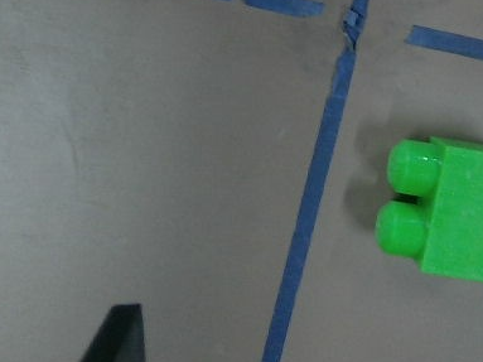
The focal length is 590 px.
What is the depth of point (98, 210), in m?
0.311
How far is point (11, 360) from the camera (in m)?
0.320
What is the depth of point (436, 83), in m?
0.303
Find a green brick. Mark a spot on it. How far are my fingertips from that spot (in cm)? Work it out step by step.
Where the fingertips would meet: at (318, 315), depth ≈ 16.0 cm
Green brick: at (464, 183), depth ≈ 27.6 cm
Ahead = object depth - fingertip depth = 27.6 - 16.0 = 11.6 cm
Right of the fingertips ≈ 7.7 cm
Down from the fingertips ≈ -2.1 cm
Straight-line distance = sqrt(ahead^2 + right^2 + down^2) = sqrt(11.6^2 + 7.7^2 + (-2.1)^2) = 14.1 cm
